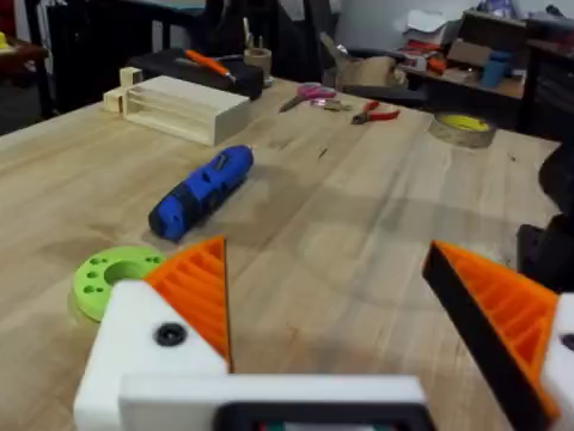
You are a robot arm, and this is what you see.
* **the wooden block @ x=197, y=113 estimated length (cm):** 20.8
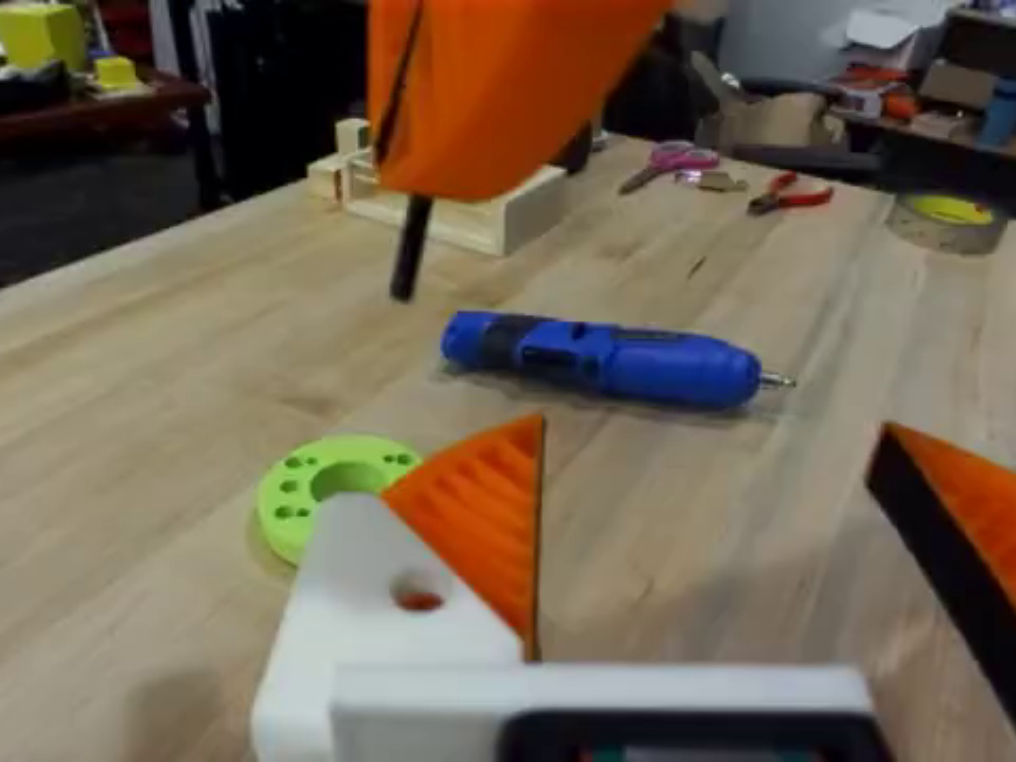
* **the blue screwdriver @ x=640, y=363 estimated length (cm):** 23.6
